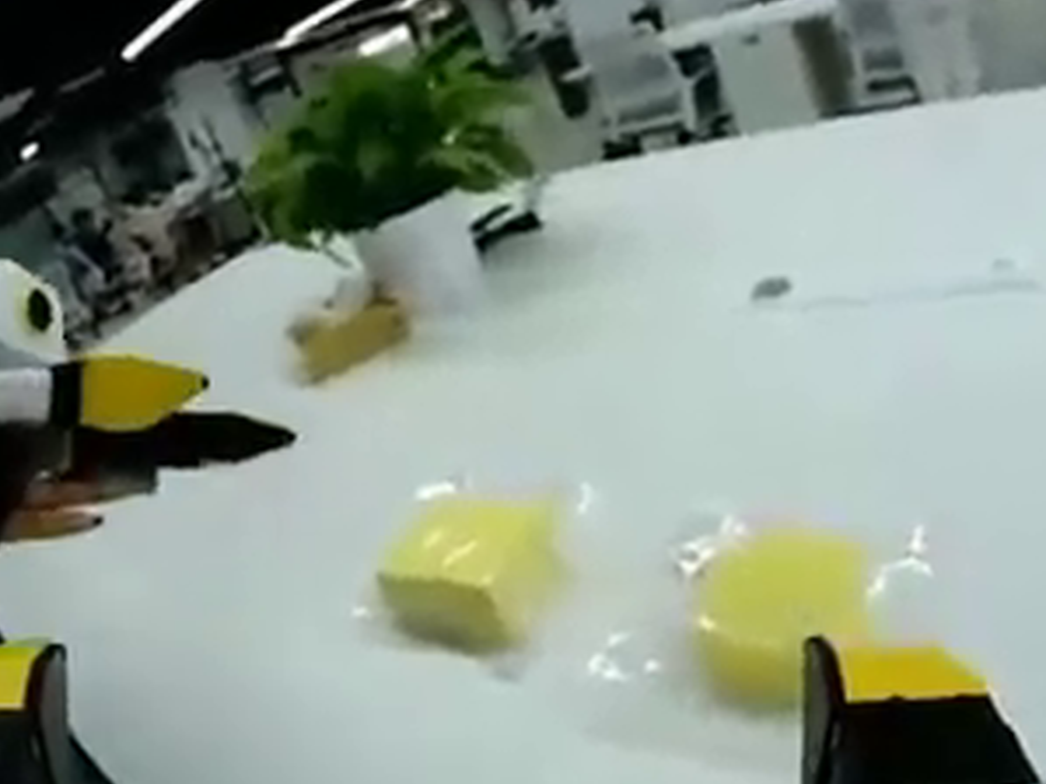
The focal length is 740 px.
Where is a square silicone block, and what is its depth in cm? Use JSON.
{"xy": [470, 565], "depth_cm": 37.3}
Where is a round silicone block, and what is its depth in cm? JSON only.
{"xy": [781, 607], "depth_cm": 26.1}
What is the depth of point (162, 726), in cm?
38.9
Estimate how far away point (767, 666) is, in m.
0.25
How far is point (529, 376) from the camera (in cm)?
64.1
